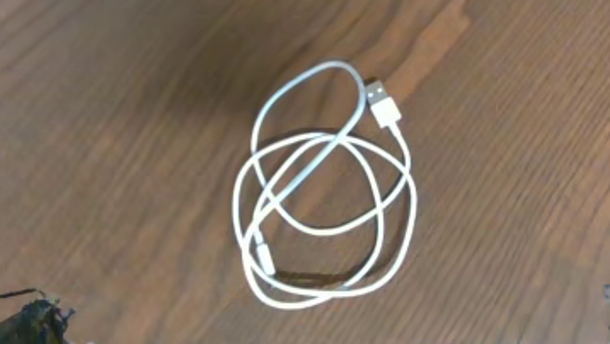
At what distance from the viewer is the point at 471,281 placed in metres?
0.298

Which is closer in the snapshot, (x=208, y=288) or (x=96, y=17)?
(x=208, y=288)

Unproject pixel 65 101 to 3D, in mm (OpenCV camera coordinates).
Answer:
(-147, -44, 345)

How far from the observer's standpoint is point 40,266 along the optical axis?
0.324 m

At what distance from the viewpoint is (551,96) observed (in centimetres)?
31.5

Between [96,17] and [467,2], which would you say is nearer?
[467,2]

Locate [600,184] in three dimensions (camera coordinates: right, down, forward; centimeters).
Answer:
(16.5, 0.7, 30.2)

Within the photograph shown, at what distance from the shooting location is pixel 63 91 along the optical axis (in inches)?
13.64

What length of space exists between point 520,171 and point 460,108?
0.049 metres

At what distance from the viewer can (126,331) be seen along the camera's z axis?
310mm

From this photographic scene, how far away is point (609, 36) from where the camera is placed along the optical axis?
12.59 inches

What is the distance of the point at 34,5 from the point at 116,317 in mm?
208

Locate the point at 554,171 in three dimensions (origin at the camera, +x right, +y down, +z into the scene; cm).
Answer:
(14.1, -0.1, 30.6)

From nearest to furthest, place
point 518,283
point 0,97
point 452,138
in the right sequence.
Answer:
1. point 518,283
2. point 452,138
3. point 0,97

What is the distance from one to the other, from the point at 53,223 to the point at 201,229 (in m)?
0.088

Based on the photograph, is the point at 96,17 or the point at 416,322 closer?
the point at 416,322

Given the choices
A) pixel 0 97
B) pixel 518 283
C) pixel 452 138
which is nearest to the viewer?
pixel 518 283

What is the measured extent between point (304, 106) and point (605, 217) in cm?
18.0

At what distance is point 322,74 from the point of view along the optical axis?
0.331 metres

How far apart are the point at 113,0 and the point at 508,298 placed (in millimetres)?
300

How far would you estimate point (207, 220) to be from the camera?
319 mm

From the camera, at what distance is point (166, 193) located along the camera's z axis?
1.067 feet

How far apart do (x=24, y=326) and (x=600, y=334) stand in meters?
0.285
